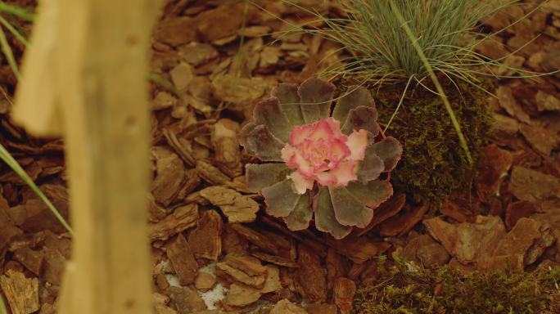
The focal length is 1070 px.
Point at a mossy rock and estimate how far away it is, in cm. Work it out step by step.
Pixel: (435, 138)
Edge pixels: (428, 86), (443, 200)
Size in the image = √((443 − 428)² + (200 − 86)²) = 115 px
True size ≈ 14.6 cm
Distance = focal length × true size ÷ size in the image = 1070 × 14.6 ÷ 115 = 135.8 cm
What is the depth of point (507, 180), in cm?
141.7
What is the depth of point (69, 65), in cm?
87.8
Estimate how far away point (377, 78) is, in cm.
139.5
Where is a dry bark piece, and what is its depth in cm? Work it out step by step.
Pixel: (526, 240)
Edge pixels: (493, 253), (551, 231)
Size in the image = √((551 − 493)² + (253 − 231)²) = 62 px
True size ≈ 7.7 cm
Distance = focal length × true size ÷ size in the image = 1070 × 7.7 ÷ 62 = 132.9 cm
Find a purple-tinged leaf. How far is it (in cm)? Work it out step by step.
Pixel: (328, 216)
Edge pixels: (319, 189), (339, 239)
Size in the image = √((339 − 319)² + (239 − 189)²) = 54 px
True size ≈ 6.4 cm
Distance = focal length × true size ÷ size in the image = 1070 × 6.4 ÷ 54 = 126.8 cm
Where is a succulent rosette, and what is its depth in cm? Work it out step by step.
Pixel: (320, 156)
Edge pixels: (268, 99), (372, 217)
Size in the image = √((372 − 268)² + (217 − 99)²) = 157 px
True size ≈ 18.9 cm
Distance = focal length × true size ÷ size in the image = 1070 × 18.9 ÷ 157 = 128.8 cm
